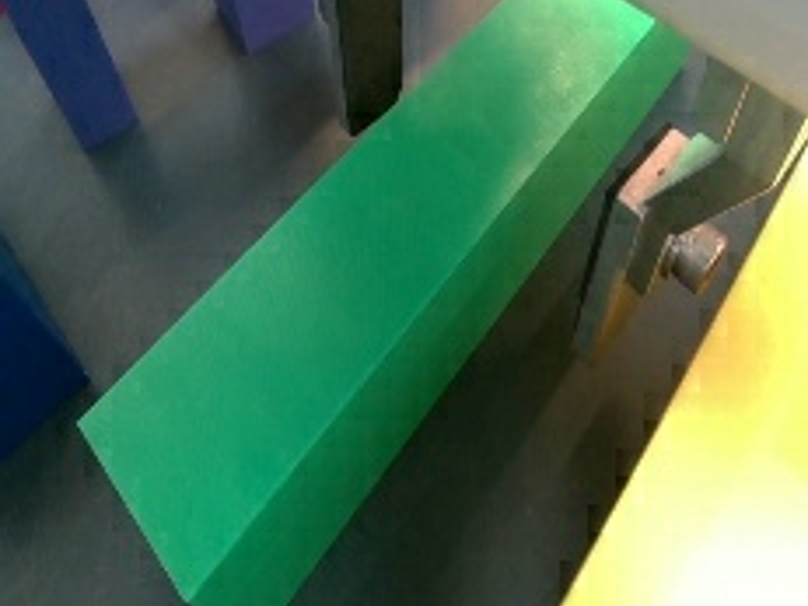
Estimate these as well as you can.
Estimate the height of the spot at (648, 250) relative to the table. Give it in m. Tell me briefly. It's 0.044m up.
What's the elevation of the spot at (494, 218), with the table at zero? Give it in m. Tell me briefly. It's 0.037m up.
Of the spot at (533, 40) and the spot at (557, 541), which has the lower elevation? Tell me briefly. The spot at (557, 541) is lower.
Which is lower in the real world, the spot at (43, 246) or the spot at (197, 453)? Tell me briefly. The spot at (43, 246) is lower.
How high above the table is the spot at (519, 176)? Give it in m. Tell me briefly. Its height is 0.037m.
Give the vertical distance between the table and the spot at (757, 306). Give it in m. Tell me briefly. It's 0.054m up.
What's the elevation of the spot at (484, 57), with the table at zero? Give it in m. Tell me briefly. It's 0.037m up.
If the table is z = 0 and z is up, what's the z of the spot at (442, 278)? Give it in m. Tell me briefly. It's 0.037m up.
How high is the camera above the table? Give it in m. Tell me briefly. The camera is at 0.130m.
